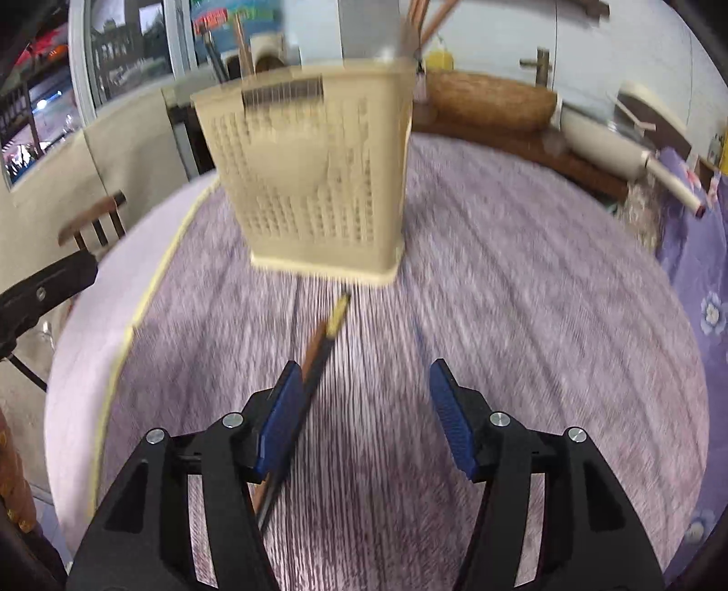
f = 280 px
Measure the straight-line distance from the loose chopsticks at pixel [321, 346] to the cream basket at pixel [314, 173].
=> 10.8 cm
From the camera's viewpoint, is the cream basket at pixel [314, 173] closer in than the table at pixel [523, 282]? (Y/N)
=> Y
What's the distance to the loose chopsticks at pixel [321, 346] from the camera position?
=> 17.7 cm
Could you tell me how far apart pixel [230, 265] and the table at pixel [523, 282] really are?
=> 26.5 cm
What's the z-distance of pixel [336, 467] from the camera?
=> 12.8 cm
